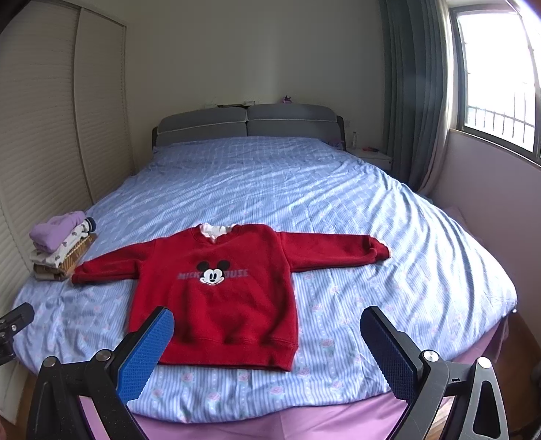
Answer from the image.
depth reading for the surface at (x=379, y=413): 0.232 meters.
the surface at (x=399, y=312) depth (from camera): 0.397 meters.
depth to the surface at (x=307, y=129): 1.994 meters.
